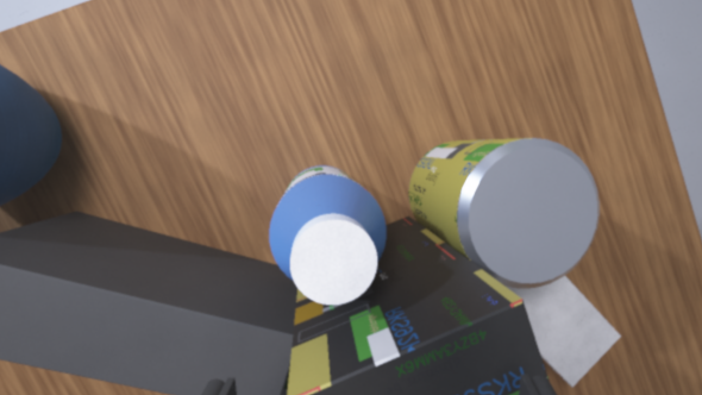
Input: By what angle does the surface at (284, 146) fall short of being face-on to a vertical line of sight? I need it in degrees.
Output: 0°.
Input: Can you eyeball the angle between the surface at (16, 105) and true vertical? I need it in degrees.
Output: 4°.
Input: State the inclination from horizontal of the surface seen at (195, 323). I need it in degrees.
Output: 0°.
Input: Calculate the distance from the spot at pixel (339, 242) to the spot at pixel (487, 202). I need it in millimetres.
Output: 83 mm.
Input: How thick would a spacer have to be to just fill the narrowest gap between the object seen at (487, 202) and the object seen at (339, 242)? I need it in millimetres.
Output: 34 mm.
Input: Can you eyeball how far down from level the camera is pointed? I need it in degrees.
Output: 81°.
